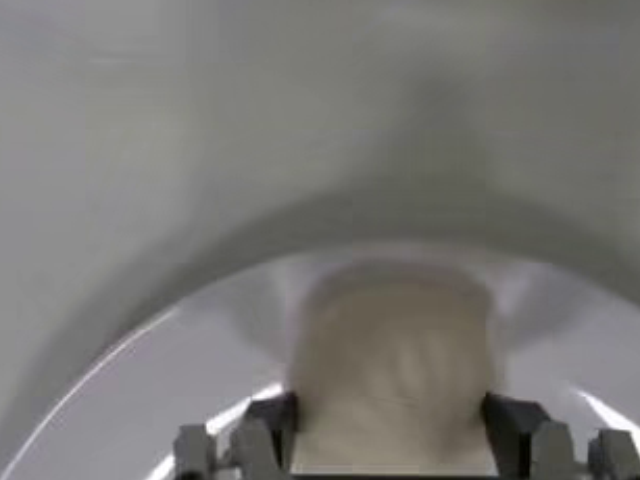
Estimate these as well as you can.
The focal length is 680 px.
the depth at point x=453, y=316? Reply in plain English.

The distance from the camera to point x=453, y=316 comes out to 9.2 inches.

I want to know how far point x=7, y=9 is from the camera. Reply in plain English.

The distance between the lens and point x=7, y=9 is 10.2 inches.

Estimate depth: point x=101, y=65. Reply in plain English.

The estimated depth of point x=101, y=65 from the camera is 10.2 inches.

